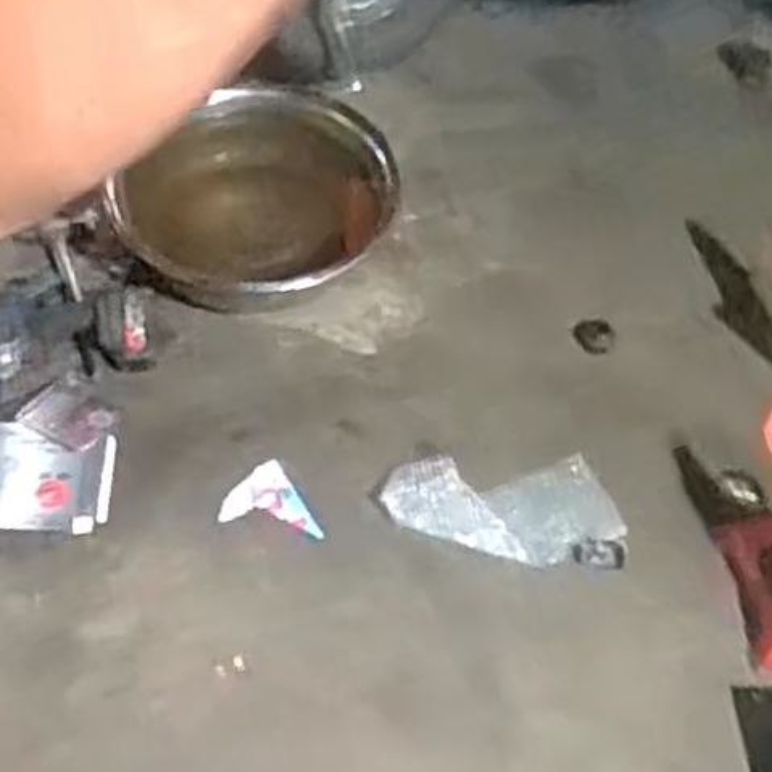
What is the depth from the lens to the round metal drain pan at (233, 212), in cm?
180.0
